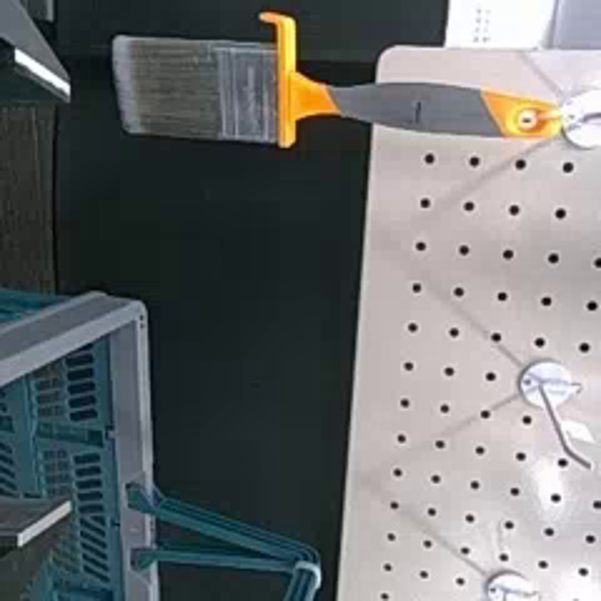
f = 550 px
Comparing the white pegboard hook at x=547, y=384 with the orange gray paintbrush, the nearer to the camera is the orange gray paintbrush.
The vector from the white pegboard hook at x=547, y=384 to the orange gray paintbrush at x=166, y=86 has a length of 30 centimeters.
